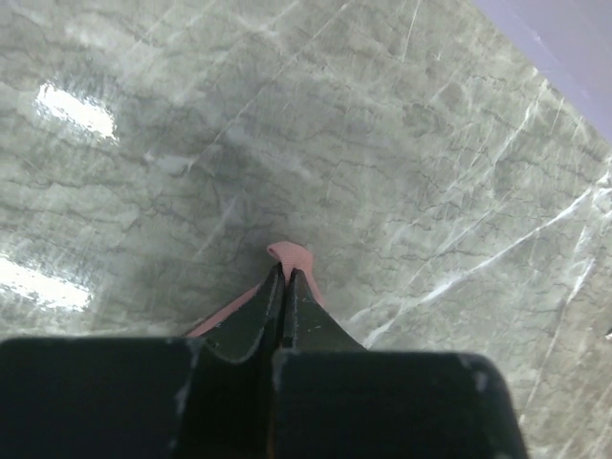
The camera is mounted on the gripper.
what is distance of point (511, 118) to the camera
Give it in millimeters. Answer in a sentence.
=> Point (511, 118) is at a depth of 182 mm.
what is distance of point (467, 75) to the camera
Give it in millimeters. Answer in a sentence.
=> Point (467, 75) is at a depth of 168 mm.
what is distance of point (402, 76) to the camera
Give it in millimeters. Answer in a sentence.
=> Point (402, 76) is at a depth of 158 mm.
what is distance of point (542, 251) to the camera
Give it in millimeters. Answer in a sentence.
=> Point (542, 251) is at a depth of 212 mm.
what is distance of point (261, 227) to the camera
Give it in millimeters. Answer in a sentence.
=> Point (261, 227) is at a depth of 152 mm.
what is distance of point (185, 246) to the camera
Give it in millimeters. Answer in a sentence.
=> Point (185, 246) is at a depth of 144 mm.
